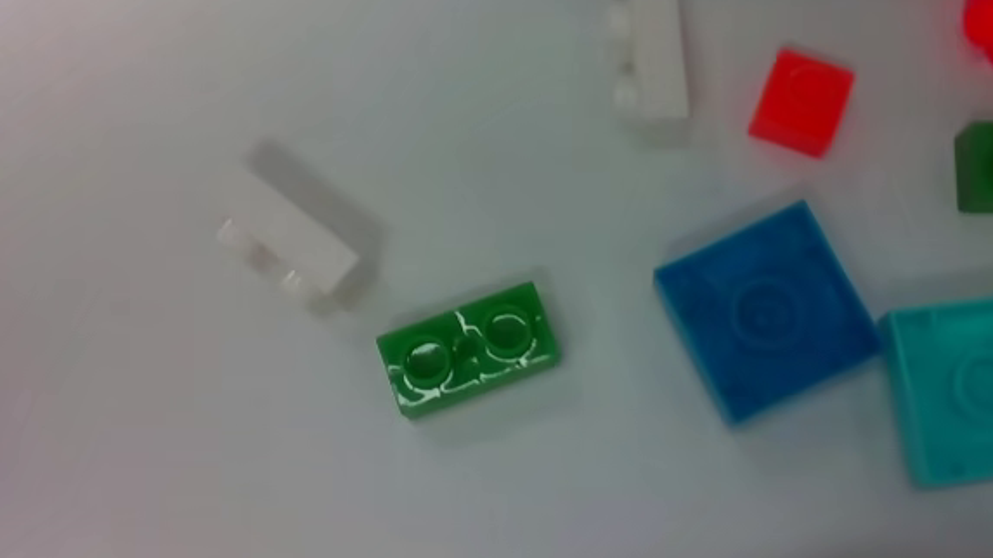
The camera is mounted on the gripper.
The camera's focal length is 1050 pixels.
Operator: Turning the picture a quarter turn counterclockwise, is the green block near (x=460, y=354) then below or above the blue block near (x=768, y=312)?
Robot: Below.
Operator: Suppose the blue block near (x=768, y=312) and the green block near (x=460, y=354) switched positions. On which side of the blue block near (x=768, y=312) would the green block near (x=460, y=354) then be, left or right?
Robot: Right.
